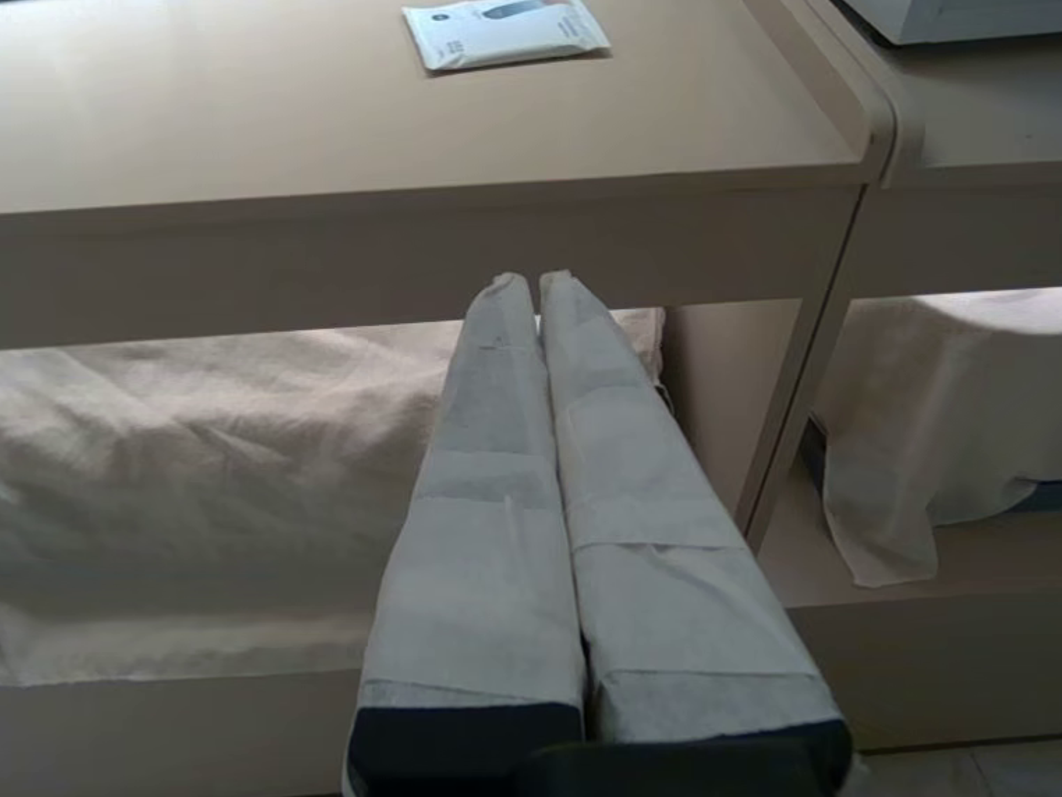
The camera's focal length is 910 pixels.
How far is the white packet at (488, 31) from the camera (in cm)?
63.0
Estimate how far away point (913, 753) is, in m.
1.129
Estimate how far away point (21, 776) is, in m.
1.002
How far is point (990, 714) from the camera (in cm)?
107.1
